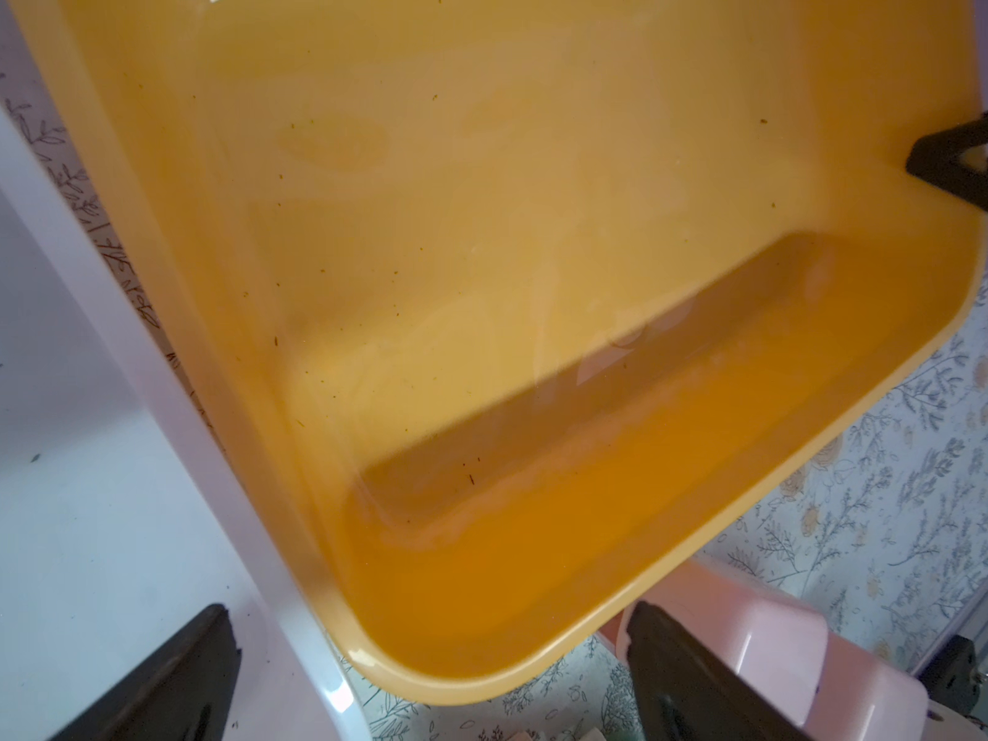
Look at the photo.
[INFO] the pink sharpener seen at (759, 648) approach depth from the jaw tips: 3.6 cm
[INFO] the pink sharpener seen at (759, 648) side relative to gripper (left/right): right
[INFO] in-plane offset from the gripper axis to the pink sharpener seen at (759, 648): 12.5 cm right, 6.9 cm down
